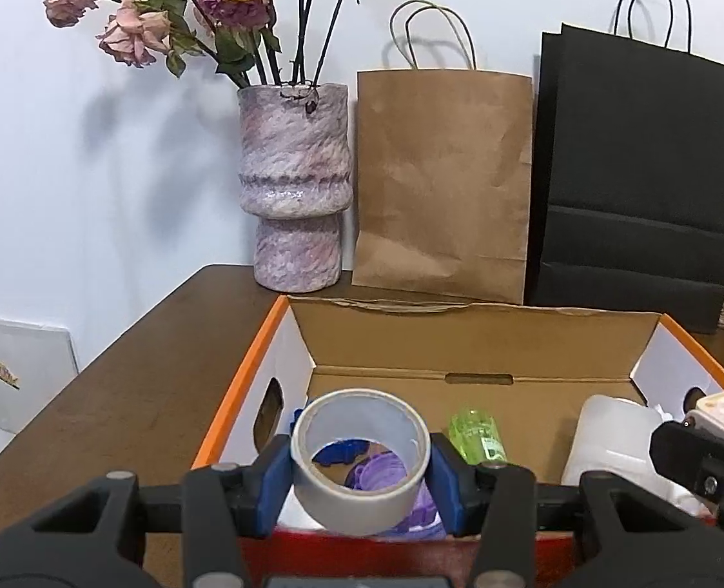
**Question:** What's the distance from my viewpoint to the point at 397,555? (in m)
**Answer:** Depth: 0.169 metres.

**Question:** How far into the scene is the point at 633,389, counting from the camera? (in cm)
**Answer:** Maybe 38.3 centimetres.

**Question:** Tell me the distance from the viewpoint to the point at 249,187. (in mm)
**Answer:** Somewhere near 528 millimetres.

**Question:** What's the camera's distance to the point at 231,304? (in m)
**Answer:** 0.548 metres or so.

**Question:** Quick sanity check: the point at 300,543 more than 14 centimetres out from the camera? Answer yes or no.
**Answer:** Yes.

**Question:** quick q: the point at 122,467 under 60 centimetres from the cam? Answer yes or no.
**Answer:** Yes.

